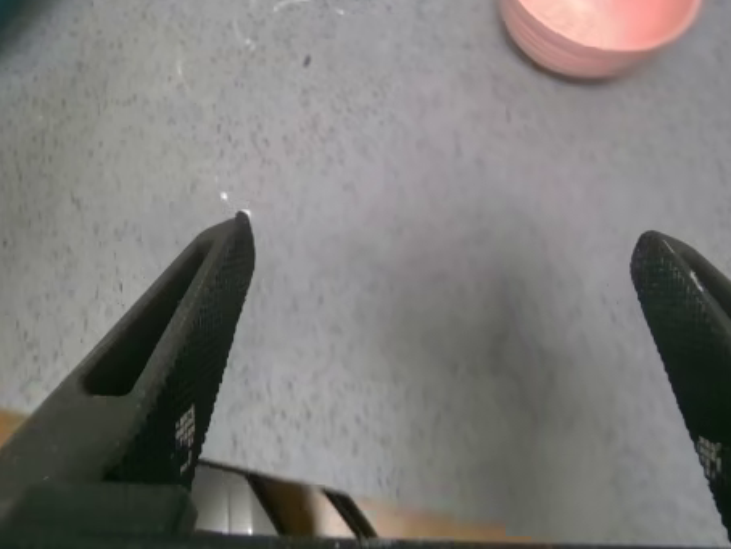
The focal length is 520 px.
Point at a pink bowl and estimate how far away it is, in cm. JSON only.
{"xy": [590, 18], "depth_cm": 43.5}
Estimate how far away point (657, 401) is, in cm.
34.9
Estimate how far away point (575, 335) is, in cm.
35.9
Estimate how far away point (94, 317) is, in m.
0.340
